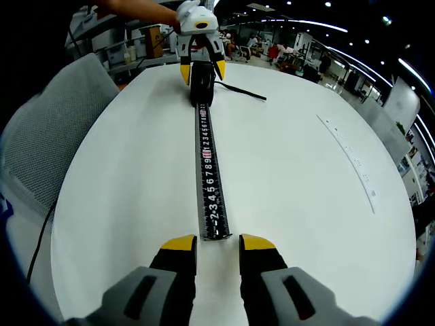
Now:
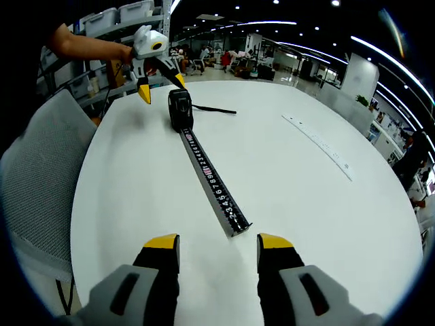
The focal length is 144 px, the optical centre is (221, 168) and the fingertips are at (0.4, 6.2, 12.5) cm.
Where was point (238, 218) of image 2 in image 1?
[220, 221]
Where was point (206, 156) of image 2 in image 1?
[212, 137]
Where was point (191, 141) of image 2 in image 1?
[203, 117]
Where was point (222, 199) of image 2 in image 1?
[210, 191]
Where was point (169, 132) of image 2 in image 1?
[186, 104]
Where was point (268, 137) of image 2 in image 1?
[295, 134]
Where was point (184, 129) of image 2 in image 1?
[201, 104]
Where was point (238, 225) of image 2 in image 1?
[216, 230]
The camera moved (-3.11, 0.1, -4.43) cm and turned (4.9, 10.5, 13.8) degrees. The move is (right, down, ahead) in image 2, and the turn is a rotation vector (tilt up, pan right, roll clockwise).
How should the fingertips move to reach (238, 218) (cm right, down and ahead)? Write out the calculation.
Match in image 1: (220, 221)
Lens distortion: small
Corrected for the turn = (220, 221) rotated by (-4.9, -10.5, -13.8) degrees = (208, 238)
Parallax in x = 208 - 238 = -30 px
Pixels from centre = 208 - 221 = -13 px
Depth = (focal length · move right - pixels from centre · move ahead) / parallax = (144 · (-3.11) - (-13) · (-4.43)) / (-30) = (-447.84 - 57.59) / (-30) = -505.43 / (-30) = 16.8 cm
Right of the camera ≈ 2.1 cm
Down from the camera ≈ 6.2 cm
From the fingertips = (right, down, depth) - fingertips = (2.1, 6.2, 16.8) - (0.4, 6.2, 12.5) = (1.7, 0.0, 4.3) cm
Between the fingers? no
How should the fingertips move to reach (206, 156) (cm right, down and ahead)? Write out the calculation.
Match in image 1: (212, 137)
Lens distortion: small
Corrected for the turn = (212, 137) rotated by (-4.9, -10.5, -13.8) degrees = (180, 155)
Parallax in x = 180 - 206 = -26 px
Pixels from centre = 180 - 221 = -41 px
Depth = (focal length · move right - pixels from centre · move ahead) / parallax = (144 · (-3.11) - (-41) · (-4.43)) / (-26) = (-447.84 - 181.63) / (-26) = -629.47 / (-26) = 24.2 cm
Right of the camera = (x - centre x) · depth / focal length = (206 - 221) · 24.2 / 144 = -2.5 cm
Down from the camera = (y - centre y) · depth / focal length = (156 - 168) · 24.2 / 144 = -2.0 cm
From the fingertips = (right, down, depth) - fingertips = (-2.5, -2.0, 24.2) - (0.4, 6.2, 12.5) = (-2.9, -8.2, 11.7) cm
Between the fingers? no
